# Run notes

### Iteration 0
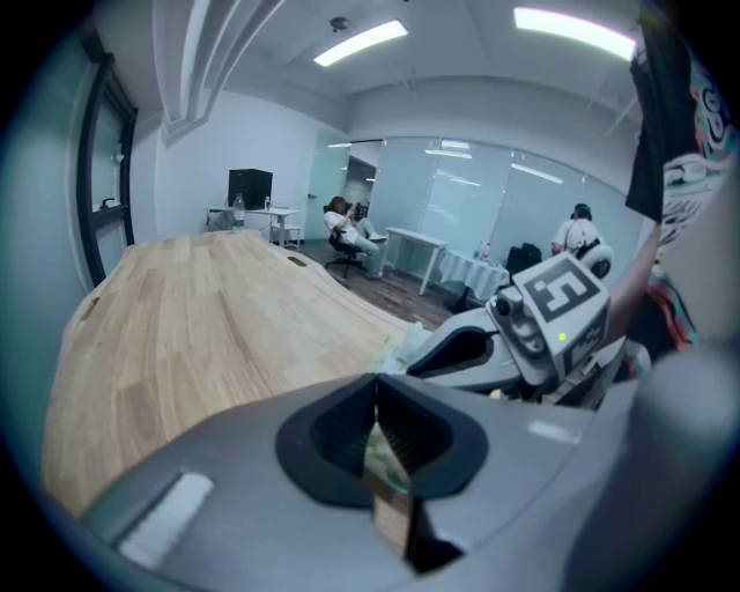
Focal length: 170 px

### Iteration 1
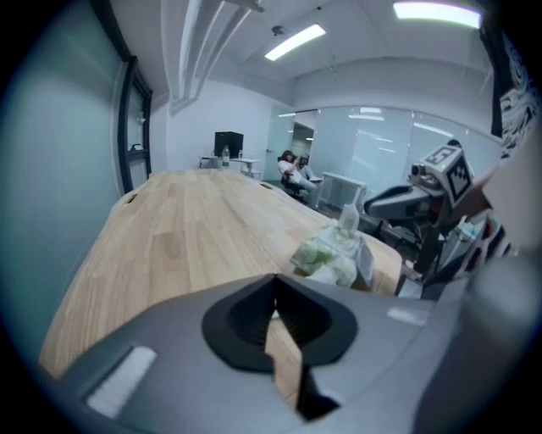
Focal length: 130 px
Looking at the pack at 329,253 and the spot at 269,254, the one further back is the spot at 269,254.
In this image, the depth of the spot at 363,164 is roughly 2.28 metres.
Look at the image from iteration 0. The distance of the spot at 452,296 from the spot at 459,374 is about 2.71 metres.
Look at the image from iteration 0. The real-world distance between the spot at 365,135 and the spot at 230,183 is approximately 2.81 metres.
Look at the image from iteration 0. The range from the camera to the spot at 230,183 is 1.58 metres.
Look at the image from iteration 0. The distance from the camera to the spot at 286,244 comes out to 3.03 metres.
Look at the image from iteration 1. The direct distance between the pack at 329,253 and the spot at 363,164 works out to 2.99 metres.
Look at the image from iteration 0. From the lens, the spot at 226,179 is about 1.86 metres away.
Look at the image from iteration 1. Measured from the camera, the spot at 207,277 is 0.18 metres away.
